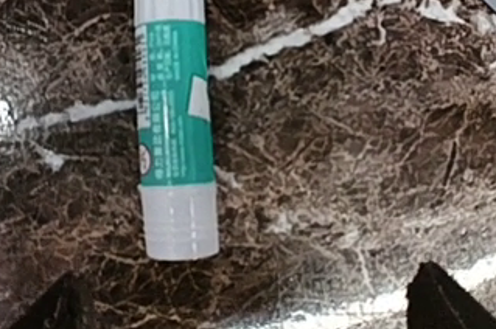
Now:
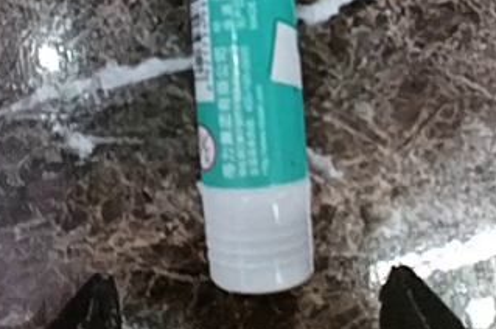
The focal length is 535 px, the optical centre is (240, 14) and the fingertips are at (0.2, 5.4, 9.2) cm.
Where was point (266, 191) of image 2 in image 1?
[184, 188]
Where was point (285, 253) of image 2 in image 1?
[198, 232]
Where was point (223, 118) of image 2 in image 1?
[156, 138]
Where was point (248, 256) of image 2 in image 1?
[172, 233]
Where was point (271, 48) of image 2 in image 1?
[188, 92]
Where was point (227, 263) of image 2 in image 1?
[158, 238]
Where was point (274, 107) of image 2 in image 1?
[190, 132]
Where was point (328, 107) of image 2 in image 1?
[231, 138]
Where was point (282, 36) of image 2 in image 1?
[196, 85]
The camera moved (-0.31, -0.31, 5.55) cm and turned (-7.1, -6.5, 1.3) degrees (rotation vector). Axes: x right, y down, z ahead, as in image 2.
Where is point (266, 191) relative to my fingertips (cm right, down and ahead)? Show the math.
Match in image 1: (184, 188)
Lens distortion: small
With the camera's turn undone = (184, 188) rotated by (7.1, 6.5, -1.3) degrees = (249, 117)
Shift in y = 117 - 191 = -74 px
Pixels from centre = 117 - 14 = 103 px
Depth = (focal length · move down - pixels from centre · move ahead) / shift = (535 · (-0.31) - 103 · 5.55) / (-74) = (-165.85 - 571.65) / (-74) = -737.5 / (-74) = 10.0 cm
Right of the camera = (x - centre x) · depth / focal length = (266 - 240) · 10.0 / 535 = 0.5 cm
Down from the camera = (y - centre y) · depth / focal length = (191 - 14) · 10.0 / 535 = 3.3 cm
From the fingertips = (right, down, depth) - fingertips = (0.5, 3.3, 10.0) - (0.2, 5.4, 9.2) = (0.3, -2.1, 0.8) cm
Between the fingers? maybe
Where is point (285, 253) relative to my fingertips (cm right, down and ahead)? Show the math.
Match in image 1: (198, 232)
Lens distortion: large, but it mostly cancels out here
With the camera's turn undone = (198, 232) rotated by (7.1, 6.5, -1.3) degrees = (263, 158)
Shift in y = 158 - 253 = -95 px
Pixels from centre = 158 - 14 = 144 px
Depth = (focal length · move down - pixels from centre · move ahead) / shift = (535 · (-0.31) - 144 · 5.55) / (-95) = (-165.85 - 799.2) / (-95) = -965.05 / (-95) = 10.2 cm
Right of the camera ≈ 0.9 cm
Down from the camera ≈ 4.9 cm
From the fingertips = (right, down, depth) - fingertips = (0.9, 4.9, 10.2) - (0.2, 5.4, 9.2) = (0.7, -0.5, 1.0) cm
Between the fingers? maybe
